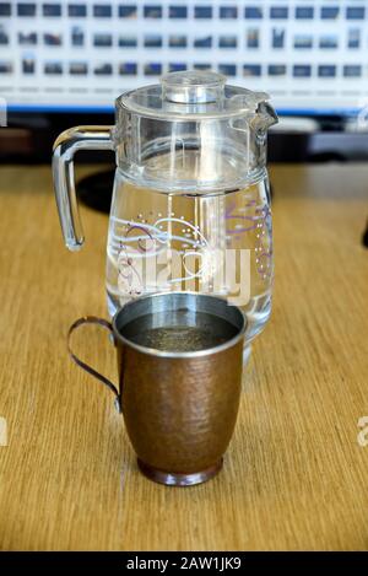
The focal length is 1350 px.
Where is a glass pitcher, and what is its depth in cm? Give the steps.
Location: (183, 192)
Opposite edges: (161, 79), (247, 342)
Size in pixels = sqrt((247 - 161)**2 + (342 - 79)**2) = 277 px
True size ~ 20.0 cm
Depth = focal length * true size / size in pixels = 1350 * 20.0 / 277 = 97.5 cm
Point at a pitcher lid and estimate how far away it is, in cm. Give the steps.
Location: (191, 97)
Opposite edges: (117, 100), (269, 97)
Size in pixels = sqrt((269 - 117)**2 + (100 - 97)**2) = 152 px
True size ~ 10.9 cm
Depth = focal length * true size / size in pixels = 1350 * 10.9 / 152 = 96.8 cm
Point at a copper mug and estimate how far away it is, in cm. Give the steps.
Location: (177, 381)
Opposite edges: (169, 292), (184, 484)
Size in pixels = sqrt((184 - 169)**2 + (484 - 292)**2) = 193 px
True size ~ 12.2 cm
Depth = focal length * true size / size in pixels = 1350 * 12.2 / 193 = 85.3 cm
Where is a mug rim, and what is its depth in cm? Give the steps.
Location: (173, 353)
Opposite edges: (113, 327), (244, 332)
Size in pixels = sqrt((244 - 113)**2 + (332 - 327)**2) = 131 px
True size ~ 8.1 cm
Depth = focal length * true size / size in pixels = 1350 * 8.1 / 131 = 83.5 cm
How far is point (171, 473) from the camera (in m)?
0.882
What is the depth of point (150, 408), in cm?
85.4
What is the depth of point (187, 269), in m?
0.983
